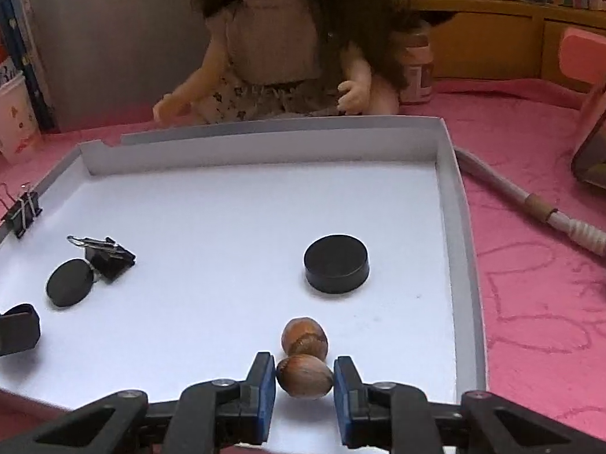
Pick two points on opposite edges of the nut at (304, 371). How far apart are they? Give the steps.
Actual span ≈ 1.5 cm
Endpoints: (304, 354), (304, 398)
Apparent span = 398 - 354 = 44 px
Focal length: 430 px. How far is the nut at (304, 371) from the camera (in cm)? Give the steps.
Distance = focal length × actual span / apparent span = 430 × 1.5 / 44 = 14.7 cm
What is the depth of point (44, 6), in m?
0.378
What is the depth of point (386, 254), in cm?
23.3
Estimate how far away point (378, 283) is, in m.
0.219
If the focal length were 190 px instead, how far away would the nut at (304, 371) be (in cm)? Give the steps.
Distance = focal length × actual span / apparent span = 190 × 1.5 / 44 = 6.5 cm
